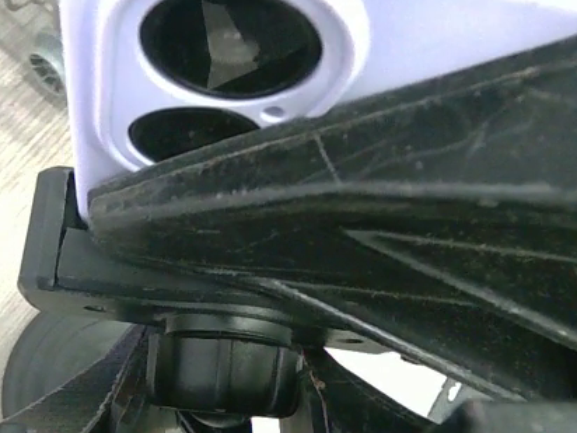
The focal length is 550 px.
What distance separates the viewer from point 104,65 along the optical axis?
1.98 inches

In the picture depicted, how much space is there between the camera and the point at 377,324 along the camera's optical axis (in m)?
0.09

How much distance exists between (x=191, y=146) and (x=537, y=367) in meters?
0.06

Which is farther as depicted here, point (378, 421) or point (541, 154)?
point (378, 421)

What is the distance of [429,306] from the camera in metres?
0.09

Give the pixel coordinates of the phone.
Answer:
(206, 48)

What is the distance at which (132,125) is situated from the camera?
6.0 centimetres

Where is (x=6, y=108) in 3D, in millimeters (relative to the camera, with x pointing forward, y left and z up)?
(290, 154, 59)

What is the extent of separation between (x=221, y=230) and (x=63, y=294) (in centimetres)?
4.1

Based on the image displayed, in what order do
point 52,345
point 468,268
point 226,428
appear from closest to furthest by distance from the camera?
point 468,268
point 226,428
point 52,345

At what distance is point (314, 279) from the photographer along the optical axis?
0.08 meters

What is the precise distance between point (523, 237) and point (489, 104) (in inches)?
0.77

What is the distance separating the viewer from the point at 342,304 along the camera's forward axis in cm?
8.5

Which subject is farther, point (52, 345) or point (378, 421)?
point (52, 345)

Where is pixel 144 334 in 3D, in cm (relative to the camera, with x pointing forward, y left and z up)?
(12.1, 3.3, -2.7)

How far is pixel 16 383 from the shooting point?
0.817ft

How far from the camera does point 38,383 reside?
252 millimetres

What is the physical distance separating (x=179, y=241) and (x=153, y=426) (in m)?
0.04
